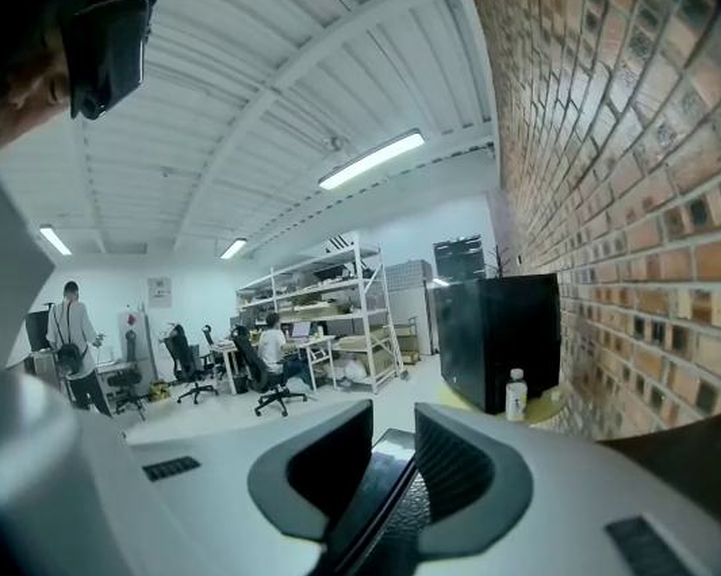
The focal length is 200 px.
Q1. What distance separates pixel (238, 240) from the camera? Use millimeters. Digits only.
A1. 3413

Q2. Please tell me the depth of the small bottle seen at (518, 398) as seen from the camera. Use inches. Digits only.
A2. 18.5

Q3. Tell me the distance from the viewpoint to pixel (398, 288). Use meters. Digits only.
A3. 3.855

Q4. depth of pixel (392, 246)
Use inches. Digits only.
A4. 163.4

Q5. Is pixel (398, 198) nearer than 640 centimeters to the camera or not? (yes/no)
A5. Yes

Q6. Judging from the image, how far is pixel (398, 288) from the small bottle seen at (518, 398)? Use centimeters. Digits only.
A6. 340.9

